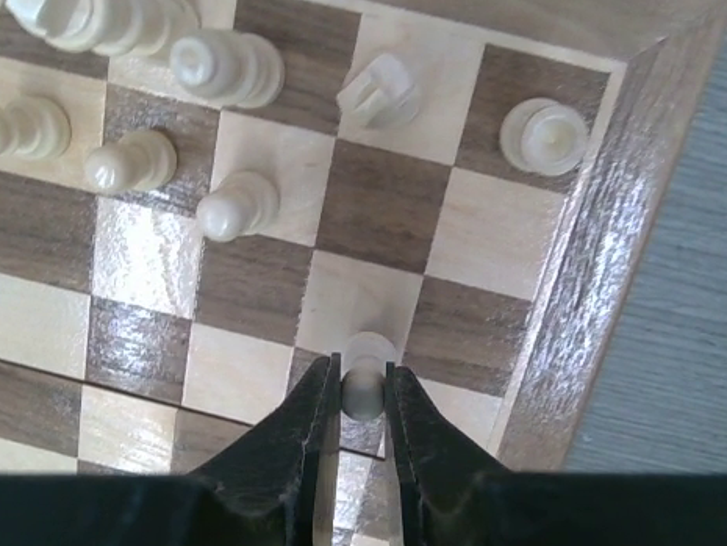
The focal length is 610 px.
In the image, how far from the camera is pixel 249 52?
0.130 m

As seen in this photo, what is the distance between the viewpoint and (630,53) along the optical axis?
14.5cm

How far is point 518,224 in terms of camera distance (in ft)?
0.519

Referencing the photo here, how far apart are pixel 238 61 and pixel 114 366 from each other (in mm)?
103

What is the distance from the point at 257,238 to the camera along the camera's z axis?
16.7 cm

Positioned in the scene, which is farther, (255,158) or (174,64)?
(255,158)

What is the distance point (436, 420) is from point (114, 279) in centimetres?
11.2

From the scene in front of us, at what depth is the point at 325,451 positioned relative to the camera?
0.099 meters

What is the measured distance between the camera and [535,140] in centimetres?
12.3

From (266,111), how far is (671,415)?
0.156 metres

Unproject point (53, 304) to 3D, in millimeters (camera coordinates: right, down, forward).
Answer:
(-90, 9, 179)

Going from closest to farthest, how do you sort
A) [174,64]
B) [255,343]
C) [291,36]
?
[174,64] → [291,36] → [255,343]

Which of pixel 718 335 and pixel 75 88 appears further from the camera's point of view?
pixel 718 335

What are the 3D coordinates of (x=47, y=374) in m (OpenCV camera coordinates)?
(-0.096, 0.031, 0.186)

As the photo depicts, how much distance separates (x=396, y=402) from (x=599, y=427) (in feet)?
0.379

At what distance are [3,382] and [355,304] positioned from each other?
11.4cm

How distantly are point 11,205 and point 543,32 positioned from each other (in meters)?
0.148

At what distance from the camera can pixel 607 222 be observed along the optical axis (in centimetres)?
15.6

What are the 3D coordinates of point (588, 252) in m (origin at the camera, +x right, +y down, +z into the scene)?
(0.058, -0.005, 0.158)

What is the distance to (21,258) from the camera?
17.6 cm

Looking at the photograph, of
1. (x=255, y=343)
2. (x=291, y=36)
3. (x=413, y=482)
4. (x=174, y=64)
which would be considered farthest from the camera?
(x=255, y=343)

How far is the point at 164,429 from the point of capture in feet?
0.612

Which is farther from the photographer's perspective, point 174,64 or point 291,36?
point 291,36
